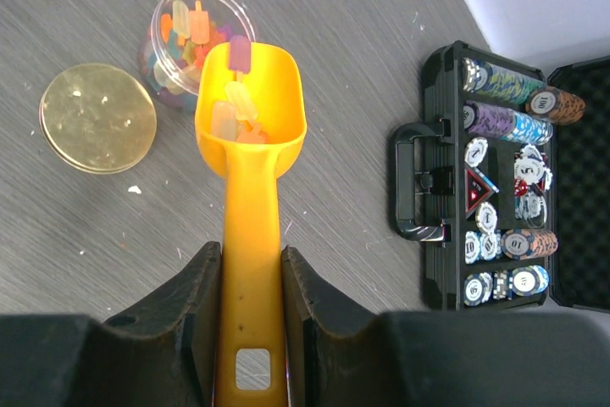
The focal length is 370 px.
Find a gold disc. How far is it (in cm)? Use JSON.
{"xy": [97, 114], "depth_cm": 27.6}
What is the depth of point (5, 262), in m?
0.26
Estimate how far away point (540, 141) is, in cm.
49.3
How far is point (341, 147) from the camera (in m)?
0.41
